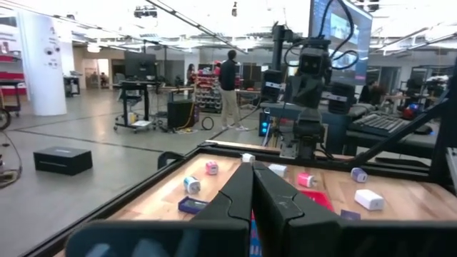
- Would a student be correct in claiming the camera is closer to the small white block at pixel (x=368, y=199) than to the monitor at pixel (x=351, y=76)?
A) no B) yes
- B
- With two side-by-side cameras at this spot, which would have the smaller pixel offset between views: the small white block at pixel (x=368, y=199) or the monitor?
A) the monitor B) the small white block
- A
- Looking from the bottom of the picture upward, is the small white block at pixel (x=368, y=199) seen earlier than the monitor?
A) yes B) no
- A
